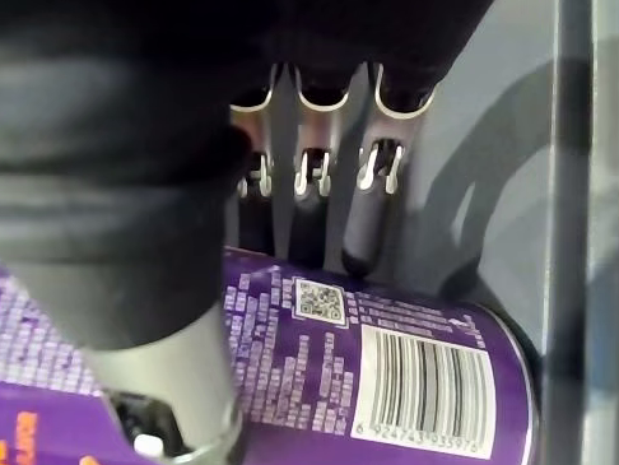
Is the purple chips can at (373,370) at less than 19 centimeters from the camera?
yes
What's the length of the vector from the grey shelf board at (496,122) to the purple chips can at (373,370)? A rough figure will do.
10 centimeters
what's the gap in depth from pixel (12,265) to pixel (578,310)
A rough figure will do.
7 centimeters
What distance is pixel (77,404) from the camera at? A rough figure will do.
8 centimeters
Okay, how far behind pixel (330,47) does the grey shelf board at (496,122) sit? A rough figure will do.
8 centimeters
Estimate the camera's range to pixel (600,436). A rough figure will do.
11 centimeters
I'd like the distance from the camera to pixel (283,261). A rough figure will do.
12 centimeters
